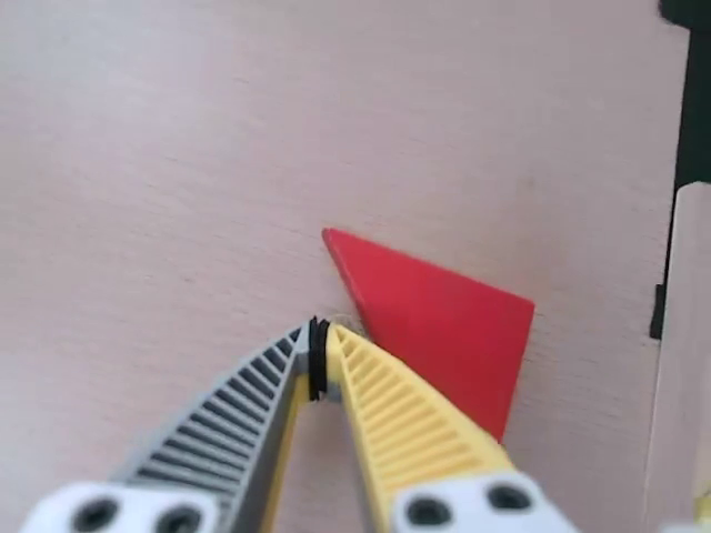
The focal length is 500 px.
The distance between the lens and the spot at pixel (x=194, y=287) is 0.144 meters.
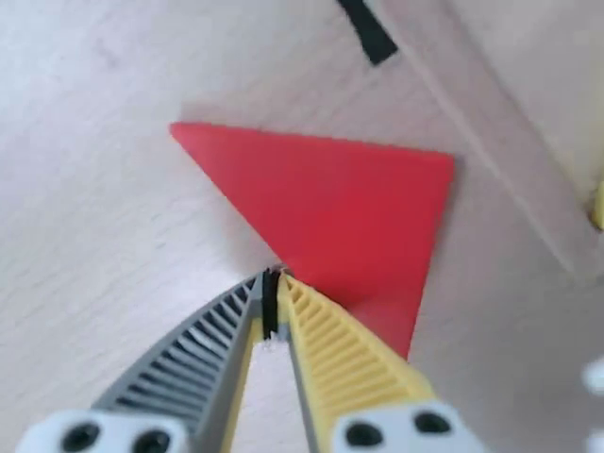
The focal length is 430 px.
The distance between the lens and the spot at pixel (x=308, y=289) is 0.117 meters.
